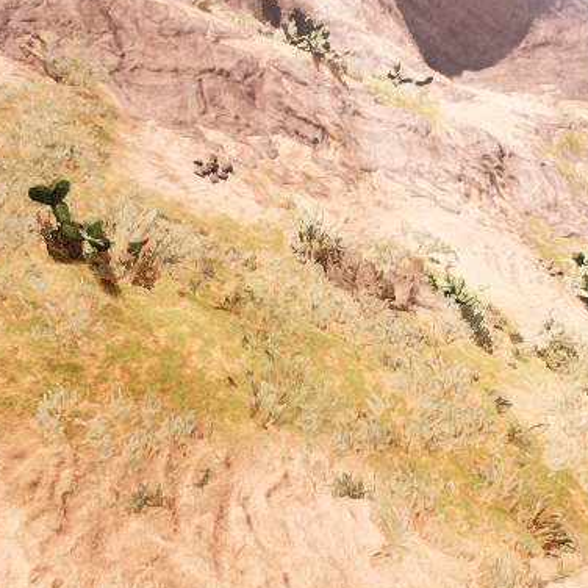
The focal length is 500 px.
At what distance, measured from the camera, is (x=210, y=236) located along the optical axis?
13.9ft

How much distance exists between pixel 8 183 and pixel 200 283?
5.33 ft

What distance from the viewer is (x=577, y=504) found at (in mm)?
3029

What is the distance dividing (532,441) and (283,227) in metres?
2.87

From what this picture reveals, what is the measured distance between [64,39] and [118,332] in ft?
15.5

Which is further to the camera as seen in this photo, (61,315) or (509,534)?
(61,315)

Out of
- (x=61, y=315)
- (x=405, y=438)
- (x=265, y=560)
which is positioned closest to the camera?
(x=265, y=560)

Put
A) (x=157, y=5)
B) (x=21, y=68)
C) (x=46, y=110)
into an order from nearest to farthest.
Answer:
(x=46, y=110) → (x=21, y=68) → (x=157, y=5)

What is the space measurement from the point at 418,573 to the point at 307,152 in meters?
4.99

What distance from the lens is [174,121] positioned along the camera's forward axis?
18.6 feet

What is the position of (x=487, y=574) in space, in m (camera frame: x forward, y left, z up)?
(2.25, -0.81, -1.16)

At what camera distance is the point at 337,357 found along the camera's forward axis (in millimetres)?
3480

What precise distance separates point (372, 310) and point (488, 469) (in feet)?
4.89

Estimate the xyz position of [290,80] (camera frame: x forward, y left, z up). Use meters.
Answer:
(6.64, 0.05, 2.98)

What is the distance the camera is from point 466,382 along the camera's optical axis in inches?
132

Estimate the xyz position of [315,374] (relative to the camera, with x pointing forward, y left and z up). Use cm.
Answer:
(317, -13, -48)

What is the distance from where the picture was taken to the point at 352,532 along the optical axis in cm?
230

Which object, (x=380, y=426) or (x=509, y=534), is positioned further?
(x=380, y=426)

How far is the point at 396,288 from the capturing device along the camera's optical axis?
4.49m

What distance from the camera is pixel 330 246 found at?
180 inches

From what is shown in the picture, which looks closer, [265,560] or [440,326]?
[265,560]

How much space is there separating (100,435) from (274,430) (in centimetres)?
85

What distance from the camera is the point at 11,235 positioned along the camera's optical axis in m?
3.23
